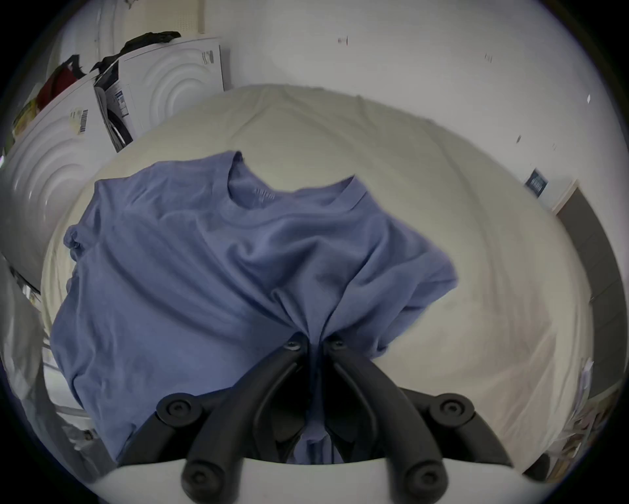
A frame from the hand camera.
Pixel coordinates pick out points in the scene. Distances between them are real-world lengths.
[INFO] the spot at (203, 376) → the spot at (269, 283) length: 0.086 m
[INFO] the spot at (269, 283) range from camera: 0.133 m
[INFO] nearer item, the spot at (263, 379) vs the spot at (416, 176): the spot at (263, 379)
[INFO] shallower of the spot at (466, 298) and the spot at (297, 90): the spot at (466, 298)
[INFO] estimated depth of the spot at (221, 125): 0.288 m
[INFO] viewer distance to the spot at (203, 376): 0.096 m
